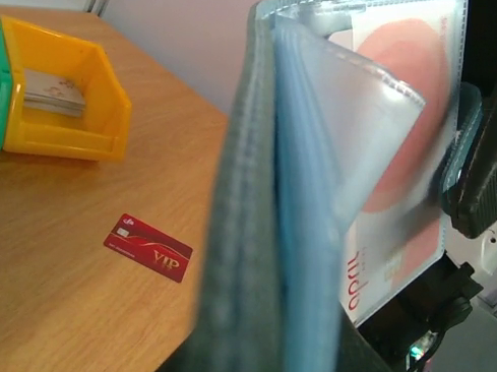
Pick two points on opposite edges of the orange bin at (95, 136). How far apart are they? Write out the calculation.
Real size ≈ 12.1 cm
Edges: (13, 84), (126, 96)
Apparent size = √((126 − 13)² + (96 − 84)²) = 114 px
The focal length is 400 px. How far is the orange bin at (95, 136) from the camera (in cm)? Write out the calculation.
Distance from the camera = focal length × real size ÷ apparent size = 400 × 12.1 ÷ 114 = 42.5 cm
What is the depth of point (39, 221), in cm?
36.2
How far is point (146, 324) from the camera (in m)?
0.338
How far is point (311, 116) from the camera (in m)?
0.085
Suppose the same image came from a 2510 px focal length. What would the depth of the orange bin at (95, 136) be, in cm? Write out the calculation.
Distance from the camera = focal length × real size ÷ apparent size = 2510 × 12.1 ÷ 114 = 266.4 cm
